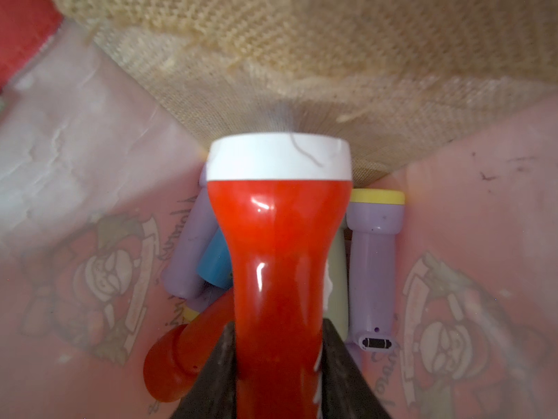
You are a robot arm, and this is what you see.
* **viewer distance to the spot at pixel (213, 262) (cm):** 19.1
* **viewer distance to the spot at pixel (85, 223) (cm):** 12.5
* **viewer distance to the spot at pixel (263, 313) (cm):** 6.8
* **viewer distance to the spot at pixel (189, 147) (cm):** 18.5
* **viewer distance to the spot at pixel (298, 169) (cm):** 6.3
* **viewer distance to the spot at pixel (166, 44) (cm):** 7.3
